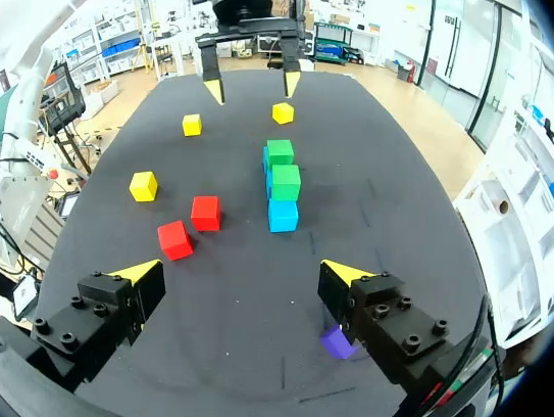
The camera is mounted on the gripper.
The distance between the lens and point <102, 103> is 1970 mm.
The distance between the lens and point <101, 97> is 1915 mm.
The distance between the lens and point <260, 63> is 2926 mm.
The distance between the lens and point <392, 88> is 2798 mm.
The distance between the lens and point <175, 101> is 455 mm.
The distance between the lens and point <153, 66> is 2853 mm.
